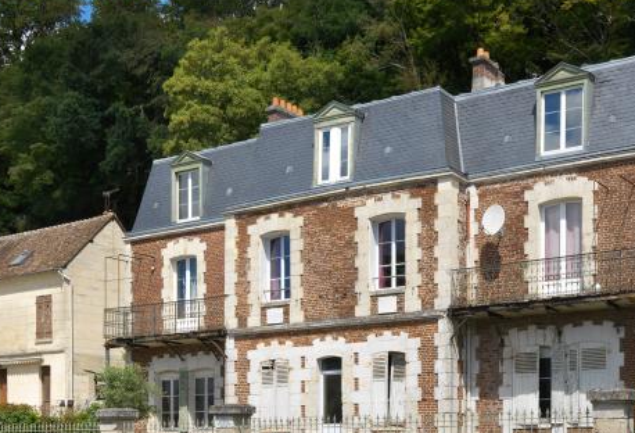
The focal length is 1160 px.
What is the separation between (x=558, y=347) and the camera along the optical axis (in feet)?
75.9

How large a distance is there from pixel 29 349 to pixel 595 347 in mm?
20243

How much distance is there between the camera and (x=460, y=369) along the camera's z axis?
24.1 meters

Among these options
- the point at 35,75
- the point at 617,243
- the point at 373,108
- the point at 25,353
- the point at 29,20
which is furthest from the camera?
the point at 29,20

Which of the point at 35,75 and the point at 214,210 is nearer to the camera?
the point at 214,210

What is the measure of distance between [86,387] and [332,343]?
1310 centimetres

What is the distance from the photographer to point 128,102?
48446 mm

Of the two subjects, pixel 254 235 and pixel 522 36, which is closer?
pixel 254 235

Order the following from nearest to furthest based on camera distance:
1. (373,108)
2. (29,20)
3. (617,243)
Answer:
(617,243)
(373,108)
(29,20)

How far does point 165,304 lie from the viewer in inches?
1186

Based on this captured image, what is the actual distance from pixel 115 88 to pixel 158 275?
19308mm

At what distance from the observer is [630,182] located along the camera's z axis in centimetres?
2274

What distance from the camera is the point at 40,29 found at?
59.8 meters

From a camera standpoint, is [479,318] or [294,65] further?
[294,65]

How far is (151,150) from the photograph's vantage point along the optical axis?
44.7 meters

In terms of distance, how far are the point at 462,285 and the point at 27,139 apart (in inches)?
1128

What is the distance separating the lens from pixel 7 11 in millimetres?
60713

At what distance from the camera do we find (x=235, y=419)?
63.1ft

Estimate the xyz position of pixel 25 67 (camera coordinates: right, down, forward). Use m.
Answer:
(-12.97, -6.65, 52.23)

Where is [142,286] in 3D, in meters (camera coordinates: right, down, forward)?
(-4.67, 1.86, 31.35)

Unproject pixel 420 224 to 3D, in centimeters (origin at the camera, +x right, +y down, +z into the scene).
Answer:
(222, 16, 2484)

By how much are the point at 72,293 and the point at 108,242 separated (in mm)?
2331

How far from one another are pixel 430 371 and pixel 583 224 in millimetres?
4398
